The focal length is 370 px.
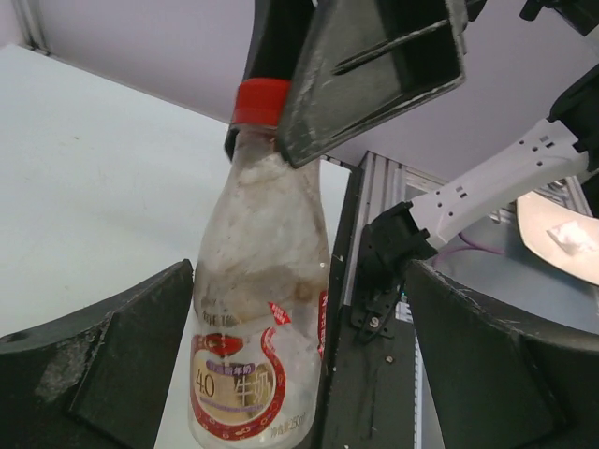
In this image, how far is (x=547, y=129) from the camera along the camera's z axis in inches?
15.87

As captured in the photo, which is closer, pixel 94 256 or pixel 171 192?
pixel 94 256

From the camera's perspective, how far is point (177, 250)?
0.528m

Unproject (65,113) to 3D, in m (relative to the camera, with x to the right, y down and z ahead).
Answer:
(-0.410, -0.197, 0.626)

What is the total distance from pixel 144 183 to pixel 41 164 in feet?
0.496

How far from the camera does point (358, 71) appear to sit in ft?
0.458

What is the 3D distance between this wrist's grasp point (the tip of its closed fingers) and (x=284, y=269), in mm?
19

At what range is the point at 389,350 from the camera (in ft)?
1.697

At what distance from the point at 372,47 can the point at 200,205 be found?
487 mm

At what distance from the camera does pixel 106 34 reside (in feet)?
2.357

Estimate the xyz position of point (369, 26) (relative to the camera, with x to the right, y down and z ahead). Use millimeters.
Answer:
(25, -77, 139)

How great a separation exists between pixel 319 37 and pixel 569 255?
0.825 m

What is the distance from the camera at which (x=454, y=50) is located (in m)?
0.142

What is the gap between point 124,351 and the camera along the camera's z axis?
9.3 cm

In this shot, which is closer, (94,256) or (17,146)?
(94,256)

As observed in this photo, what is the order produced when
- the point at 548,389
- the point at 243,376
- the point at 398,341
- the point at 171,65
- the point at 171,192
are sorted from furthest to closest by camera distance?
the point at 171,65 → the point at 171,192 → the point at 398,341 → the point at 243,376 → the point at 548,389

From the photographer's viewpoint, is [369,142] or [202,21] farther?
[369,142]

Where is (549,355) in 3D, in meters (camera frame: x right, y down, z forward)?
(0.043, 0.023, 0.063)

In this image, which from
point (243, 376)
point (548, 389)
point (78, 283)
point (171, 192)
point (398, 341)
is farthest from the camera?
point (171, 192)

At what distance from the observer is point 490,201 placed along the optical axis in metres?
0.432

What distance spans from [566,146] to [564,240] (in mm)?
475

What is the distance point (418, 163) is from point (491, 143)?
5.67 inches

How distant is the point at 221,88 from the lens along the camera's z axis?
0.754m

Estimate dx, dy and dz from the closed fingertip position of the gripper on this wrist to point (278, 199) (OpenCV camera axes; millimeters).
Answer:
(-7, -28, -16)

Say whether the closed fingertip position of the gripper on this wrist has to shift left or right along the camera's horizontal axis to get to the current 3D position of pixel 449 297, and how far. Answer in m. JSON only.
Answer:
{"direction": "right", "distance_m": 0.045}

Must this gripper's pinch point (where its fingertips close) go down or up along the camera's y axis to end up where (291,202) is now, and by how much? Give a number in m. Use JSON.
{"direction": "up", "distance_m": 0.027}

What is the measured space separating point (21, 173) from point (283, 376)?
0.587 metres
